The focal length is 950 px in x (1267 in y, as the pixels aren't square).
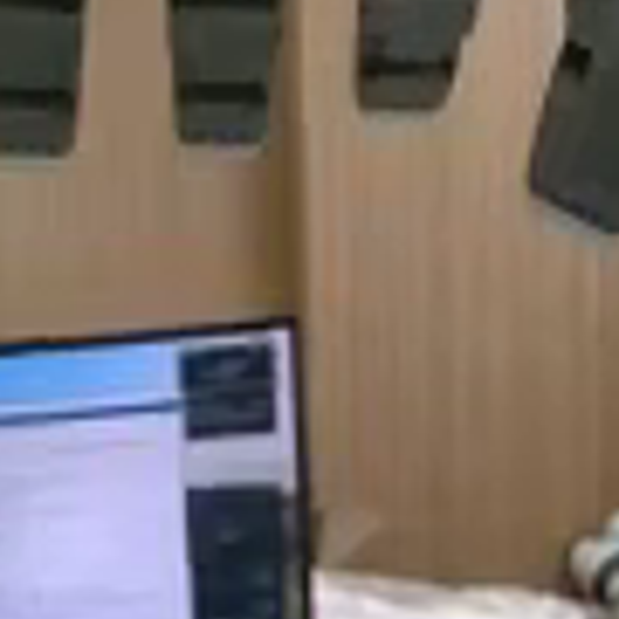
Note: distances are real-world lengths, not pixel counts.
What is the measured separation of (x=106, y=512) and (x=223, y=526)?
5.13 inches

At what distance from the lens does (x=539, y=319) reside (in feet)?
9.08

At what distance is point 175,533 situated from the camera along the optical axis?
1022 mm

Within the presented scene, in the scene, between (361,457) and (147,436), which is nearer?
(147,436)

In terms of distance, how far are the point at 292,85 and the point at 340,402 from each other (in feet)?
2.26

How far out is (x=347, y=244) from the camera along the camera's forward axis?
2.65 metres

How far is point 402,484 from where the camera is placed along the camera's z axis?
104.87 inches

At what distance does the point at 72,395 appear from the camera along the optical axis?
40.58 inches

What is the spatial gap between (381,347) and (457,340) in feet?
0.71

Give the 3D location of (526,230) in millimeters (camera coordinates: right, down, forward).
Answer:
(589, -157, 2764)

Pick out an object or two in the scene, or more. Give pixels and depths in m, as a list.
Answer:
- monitor (72, 526): 1.014 m

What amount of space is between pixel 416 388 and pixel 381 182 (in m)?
0.44

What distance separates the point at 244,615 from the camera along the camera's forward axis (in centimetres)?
101.8

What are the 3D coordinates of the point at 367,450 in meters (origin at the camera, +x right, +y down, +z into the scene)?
(0.156, 0.297, 2.644)

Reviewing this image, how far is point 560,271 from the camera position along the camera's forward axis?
278.4 centimetres

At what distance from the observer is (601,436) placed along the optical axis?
2.88 meters
